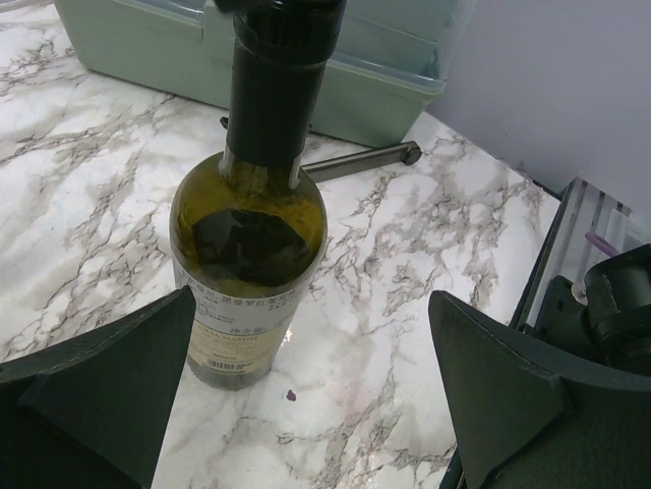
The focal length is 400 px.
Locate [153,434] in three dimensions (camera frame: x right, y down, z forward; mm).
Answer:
(-51, 54, 115)

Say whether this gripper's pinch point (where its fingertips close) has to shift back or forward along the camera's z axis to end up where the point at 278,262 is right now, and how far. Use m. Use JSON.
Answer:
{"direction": "forward", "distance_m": 0.024}

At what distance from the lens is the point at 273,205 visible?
0.16 m

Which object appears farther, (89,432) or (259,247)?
(259,247)

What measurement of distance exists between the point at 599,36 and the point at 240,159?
1.800 feet

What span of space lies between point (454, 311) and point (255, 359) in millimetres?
171

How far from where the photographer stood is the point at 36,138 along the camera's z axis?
1.323ft

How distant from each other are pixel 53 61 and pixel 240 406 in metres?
0.46

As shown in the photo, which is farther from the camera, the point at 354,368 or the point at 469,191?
the point at 469,191

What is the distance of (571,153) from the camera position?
58.3 centimetres

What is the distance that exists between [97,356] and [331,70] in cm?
39.5

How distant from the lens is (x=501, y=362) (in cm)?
8.8

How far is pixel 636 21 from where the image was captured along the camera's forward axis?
457mm

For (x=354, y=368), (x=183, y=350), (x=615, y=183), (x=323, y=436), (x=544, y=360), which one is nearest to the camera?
(x=544, y=360)

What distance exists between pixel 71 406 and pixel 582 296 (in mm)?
519

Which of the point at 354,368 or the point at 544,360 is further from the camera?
the point at 354,368

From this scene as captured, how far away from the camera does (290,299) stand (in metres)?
0.20

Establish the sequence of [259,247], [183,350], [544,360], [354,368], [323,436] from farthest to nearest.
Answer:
[354,368]
[323,436]
[259,247]
[183,350]
[544,360]

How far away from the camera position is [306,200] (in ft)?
0.58

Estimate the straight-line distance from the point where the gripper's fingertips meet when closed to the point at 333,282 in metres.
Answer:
0.25

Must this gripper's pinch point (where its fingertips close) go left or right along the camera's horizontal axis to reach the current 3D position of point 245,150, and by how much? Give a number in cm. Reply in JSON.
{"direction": "left", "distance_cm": 2.2}

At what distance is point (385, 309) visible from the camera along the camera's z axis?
1.312 ft

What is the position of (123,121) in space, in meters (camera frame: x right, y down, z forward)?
(-0.231, -0.143, 0.444)

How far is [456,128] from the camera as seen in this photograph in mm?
646

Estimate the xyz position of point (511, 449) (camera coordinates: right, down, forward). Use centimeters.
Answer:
(3.9, 4.2, 8.4)

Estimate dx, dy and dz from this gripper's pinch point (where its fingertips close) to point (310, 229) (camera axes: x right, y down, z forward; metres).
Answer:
(-0.001, -0.028, 0.030)

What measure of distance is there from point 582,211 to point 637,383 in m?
0.60
